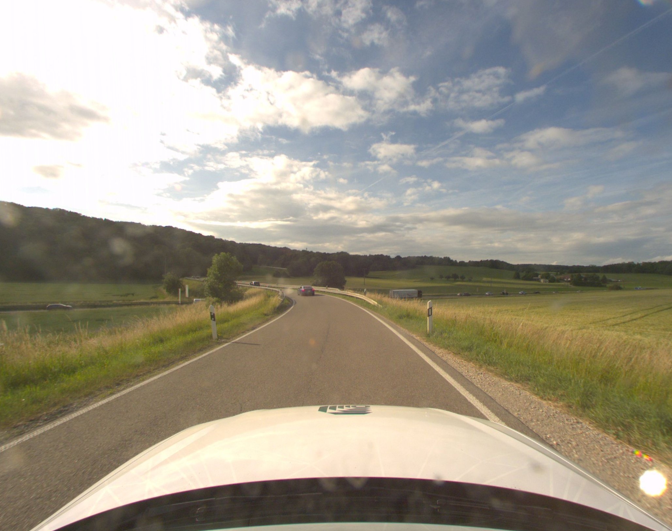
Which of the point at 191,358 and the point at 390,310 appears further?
the point at 390,310

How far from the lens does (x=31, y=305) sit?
2955 inches

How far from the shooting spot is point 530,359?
615 centimetres

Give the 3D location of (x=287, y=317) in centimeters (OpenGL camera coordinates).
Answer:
(-258, -275, -1680)

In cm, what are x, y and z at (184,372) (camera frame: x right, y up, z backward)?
(-280, -196, -577)

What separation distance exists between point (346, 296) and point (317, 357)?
91.9 ft

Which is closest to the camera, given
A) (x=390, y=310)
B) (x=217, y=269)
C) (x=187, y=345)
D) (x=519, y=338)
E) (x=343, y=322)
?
(x=187, y=345)

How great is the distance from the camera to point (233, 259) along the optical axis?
149ft

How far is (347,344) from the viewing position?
8284 mm

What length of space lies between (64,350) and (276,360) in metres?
4.17

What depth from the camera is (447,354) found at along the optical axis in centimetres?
668

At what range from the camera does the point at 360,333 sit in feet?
32.5

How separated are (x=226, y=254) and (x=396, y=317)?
3731cm

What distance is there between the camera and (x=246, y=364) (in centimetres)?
624

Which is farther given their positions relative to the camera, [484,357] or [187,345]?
[187,345]

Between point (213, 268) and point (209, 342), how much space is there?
38.0m

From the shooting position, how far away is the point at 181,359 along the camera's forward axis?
7140 millimetres

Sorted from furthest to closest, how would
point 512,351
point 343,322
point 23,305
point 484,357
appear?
point 23,305 > point 343,322 > point 512,351 > point 484,357

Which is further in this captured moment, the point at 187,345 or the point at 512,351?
the point at 187,345

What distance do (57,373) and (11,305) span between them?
319ft

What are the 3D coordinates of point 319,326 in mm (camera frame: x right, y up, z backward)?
(-641, -2361, -12230)

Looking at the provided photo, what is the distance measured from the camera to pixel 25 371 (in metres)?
5.52

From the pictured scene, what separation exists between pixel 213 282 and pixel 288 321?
3336cm
